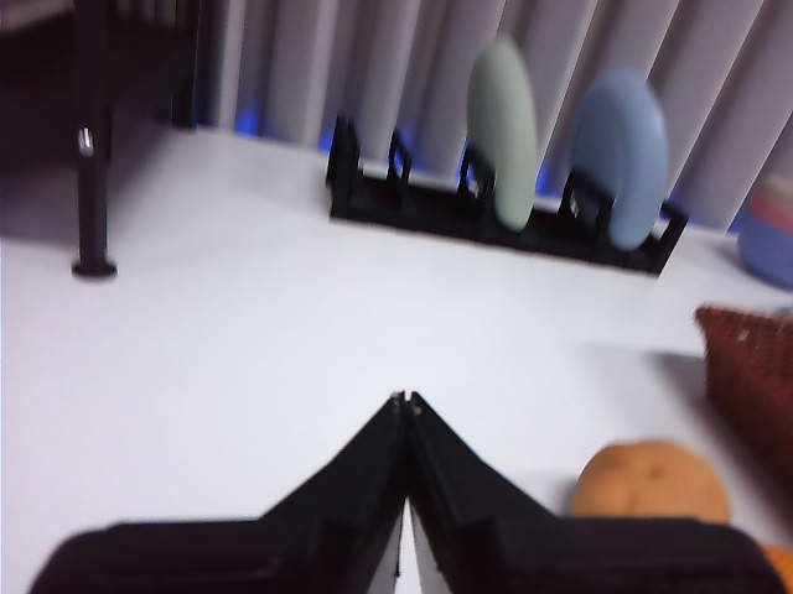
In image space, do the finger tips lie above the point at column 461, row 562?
yep
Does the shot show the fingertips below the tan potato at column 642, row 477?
nope
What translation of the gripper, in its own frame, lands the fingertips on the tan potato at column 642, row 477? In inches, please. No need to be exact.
4 inches right; 4 inches down; 4 inches forward
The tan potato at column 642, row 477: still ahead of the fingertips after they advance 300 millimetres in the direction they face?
nope
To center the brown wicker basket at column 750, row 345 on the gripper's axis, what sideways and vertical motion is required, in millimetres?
273 millimetres right; 122 millimetres down
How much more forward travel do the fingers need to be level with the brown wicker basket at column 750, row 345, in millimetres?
293 millimetres
